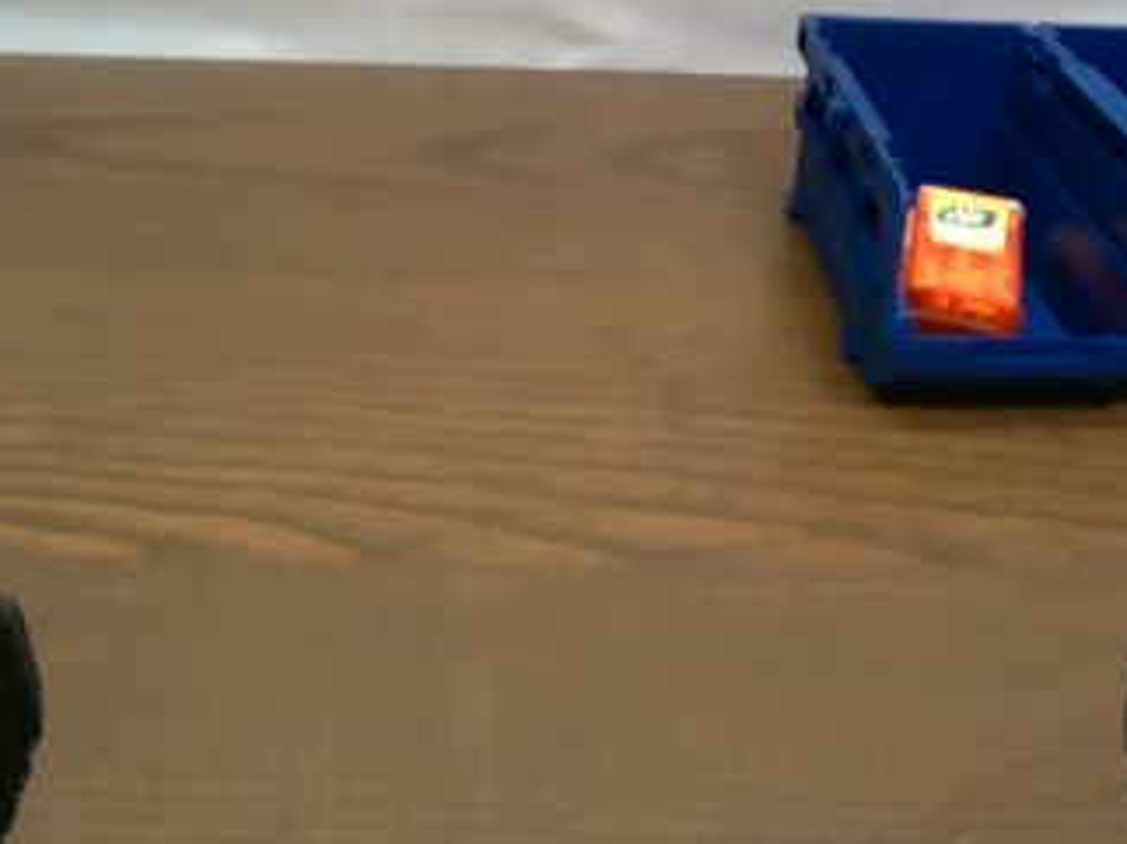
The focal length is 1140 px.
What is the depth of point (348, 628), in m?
0.304
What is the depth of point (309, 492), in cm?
34.6
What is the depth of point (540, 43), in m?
0.612
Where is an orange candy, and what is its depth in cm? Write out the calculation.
Pixel: (960, 232)
Endpoints: (905, 257), (1020, 262)
Size in the image = sqrt((1020 - 905)**2 + (262 - 257)**2) = 115 px
Real size ~ 3.9 cm
Distance from the camera = focal length * real size / size in the image = 1140 * 3.9 / 115 = 38.7 cm
